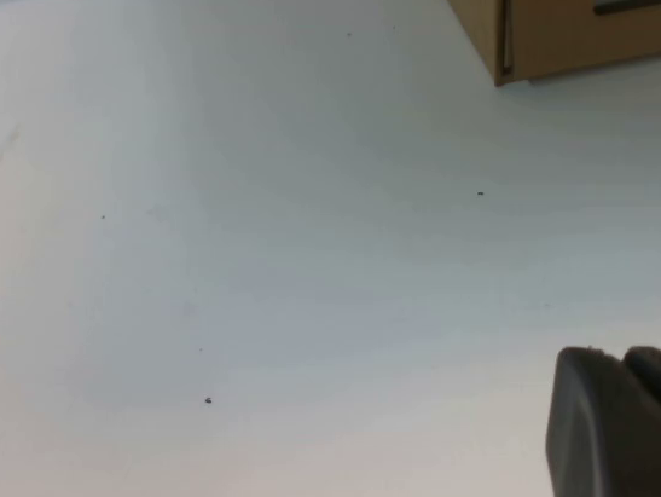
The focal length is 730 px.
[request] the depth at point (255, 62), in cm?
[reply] 52.0 cm
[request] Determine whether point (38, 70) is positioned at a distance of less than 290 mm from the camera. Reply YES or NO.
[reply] NO
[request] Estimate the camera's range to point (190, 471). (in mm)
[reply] 270 mm
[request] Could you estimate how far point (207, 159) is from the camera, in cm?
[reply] 43.0 cm
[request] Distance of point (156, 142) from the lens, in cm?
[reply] 45.4 cm
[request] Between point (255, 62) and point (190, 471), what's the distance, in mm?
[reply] 329 mm
